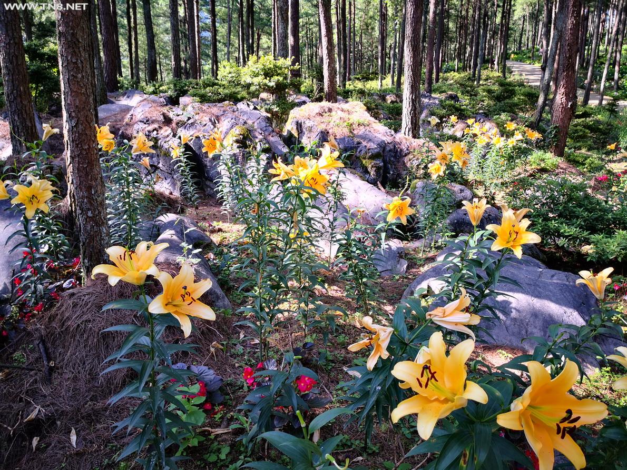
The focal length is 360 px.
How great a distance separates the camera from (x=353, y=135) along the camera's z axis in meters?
7.16

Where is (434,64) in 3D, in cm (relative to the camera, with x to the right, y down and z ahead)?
(776, -1090, 2270)

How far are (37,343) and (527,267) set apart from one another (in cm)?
438

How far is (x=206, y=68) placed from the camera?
36750mm

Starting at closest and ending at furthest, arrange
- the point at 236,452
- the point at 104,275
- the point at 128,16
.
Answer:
the point at 236,452
the point at 104,275
the point at 128,16

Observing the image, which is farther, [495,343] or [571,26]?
[571,26]

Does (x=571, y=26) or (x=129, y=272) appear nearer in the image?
(x=129, y=272)

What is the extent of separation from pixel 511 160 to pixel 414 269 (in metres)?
4.25

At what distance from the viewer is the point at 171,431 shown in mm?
1534

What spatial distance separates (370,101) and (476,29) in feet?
51.2

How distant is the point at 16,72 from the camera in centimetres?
452

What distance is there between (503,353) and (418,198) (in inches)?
118

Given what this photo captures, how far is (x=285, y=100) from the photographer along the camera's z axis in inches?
360

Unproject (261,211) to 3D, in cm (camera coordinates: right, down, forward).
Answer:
(-35, -16, 239)

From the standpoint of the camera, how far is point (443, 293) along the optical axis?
1910 millimetres

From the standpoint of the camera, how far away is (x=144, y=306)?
1202 mm

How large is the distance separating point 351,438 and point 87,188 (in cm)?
278

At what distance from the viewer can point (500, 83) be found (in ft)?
62.6

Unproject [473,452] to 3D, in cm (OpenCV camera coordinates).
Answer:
(37, 50, 82)

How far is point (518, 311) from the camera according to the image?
10.7ft

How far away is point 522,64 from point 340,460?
4475 centimetres

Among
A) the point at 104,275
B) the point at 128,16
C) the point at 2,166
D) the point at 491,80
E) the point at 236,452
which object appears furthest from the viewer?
the point at 491,80

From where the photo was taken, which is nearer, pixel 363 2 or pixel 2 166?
pixel 2 166
